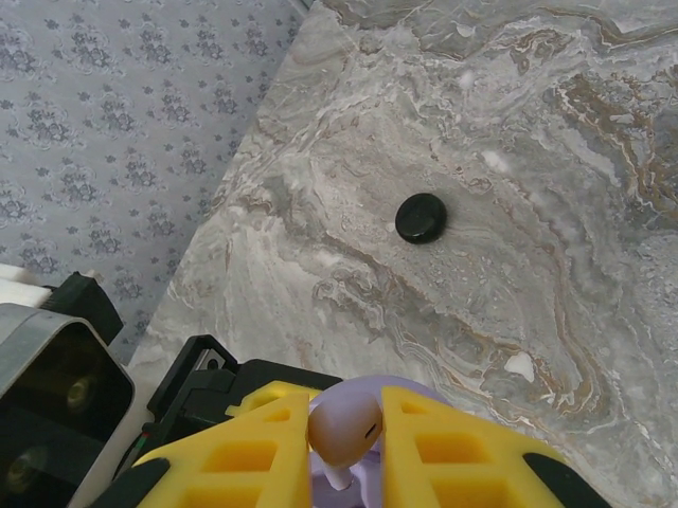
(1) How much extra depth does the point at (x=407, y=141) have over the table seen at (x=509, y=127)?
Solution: 7.2 cm
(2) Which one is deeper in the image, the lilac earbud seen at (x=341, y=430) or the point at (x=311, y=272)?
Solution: The point at (x=311, y=272)
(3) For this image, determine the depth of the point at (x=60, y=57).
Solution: 53.0 cm
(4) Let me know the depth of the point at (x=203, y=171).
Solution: 70.2 cm
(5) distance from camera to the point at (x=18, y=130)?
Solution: 51.9 cm
